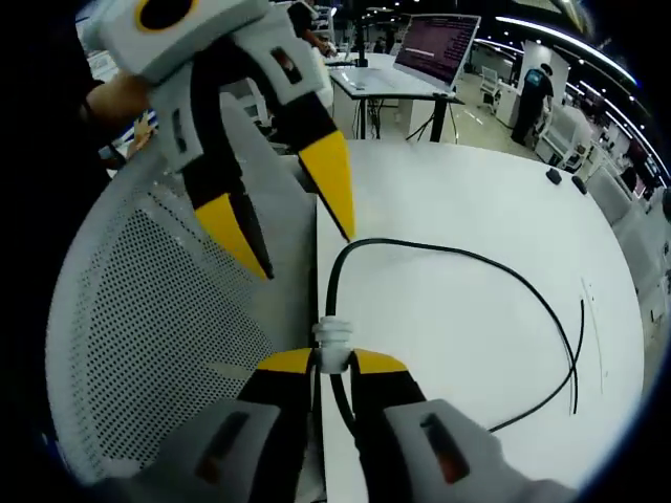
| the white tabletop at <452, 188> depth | 38.6 cm |
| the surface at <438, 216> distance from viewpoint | 34.5 cm |
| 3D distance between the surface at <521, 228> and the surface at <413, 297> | 29.5 cm |
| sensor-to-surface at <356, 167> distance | 42.6 cm |
